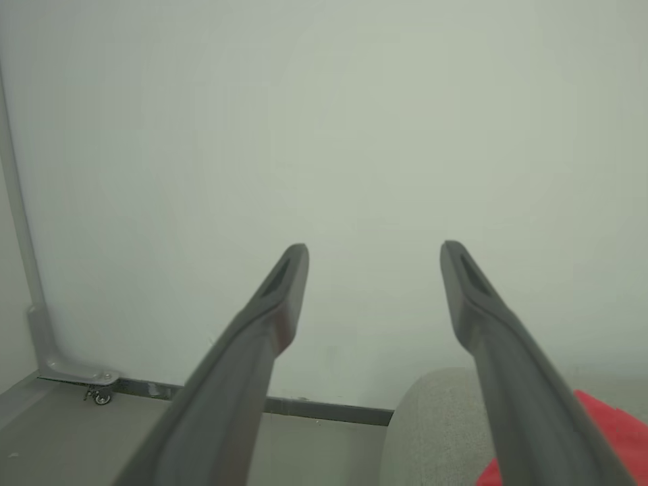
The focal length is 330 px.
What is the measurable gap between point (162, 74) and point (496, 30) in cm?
64.1

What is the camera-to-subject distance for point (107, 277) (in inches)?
35.37

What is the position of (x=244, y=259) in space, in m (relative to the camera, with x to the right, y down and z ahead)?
(-0.183, 0.040, 0.801)

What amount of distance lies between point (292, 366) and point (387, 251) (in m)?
0.392

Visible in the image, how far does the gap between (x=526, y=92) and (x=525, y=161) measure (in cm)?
11.8

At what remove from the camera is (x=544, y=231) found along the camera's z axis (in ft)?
2.056

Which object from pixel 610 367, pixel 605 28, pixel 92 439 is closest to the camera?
pixel 605 28

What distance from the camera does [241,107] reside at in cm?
71.2

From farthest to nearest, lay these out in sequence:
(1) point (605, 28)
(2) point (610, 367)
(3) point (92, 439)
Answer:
(3) point (92, 439) > (2) point (610, 367) > (1) point (605, 28)

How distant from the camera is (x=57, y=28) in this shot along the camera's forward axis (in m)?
0.762

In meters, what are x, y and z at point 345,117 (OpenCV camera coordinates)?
(0.043, -0.242, 0.665)

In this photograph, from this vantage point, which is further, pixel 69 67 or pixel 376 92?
pixel 69 67

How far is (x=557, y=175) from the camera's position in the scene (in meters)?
0.595

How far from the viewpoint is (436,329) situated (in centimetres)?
73.9

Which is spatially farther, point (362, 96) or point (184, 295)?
point (184, 295)

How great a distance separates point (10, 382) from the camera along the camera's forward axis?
871 millimetres

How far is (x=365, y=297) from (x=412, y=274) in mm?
120

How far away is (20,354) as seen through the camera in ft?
2.956

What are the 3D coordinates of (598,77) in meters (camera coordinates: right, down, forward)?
(0.468, -0.284, 0.539)

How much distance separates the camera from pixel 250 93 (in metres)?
0.700

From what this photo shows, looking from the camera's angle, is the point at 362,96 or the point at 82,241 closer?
the point at 362,96

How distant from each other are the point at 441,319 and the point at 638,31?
2.043 ft

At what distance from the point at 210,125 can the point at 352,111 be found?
30.0 cm
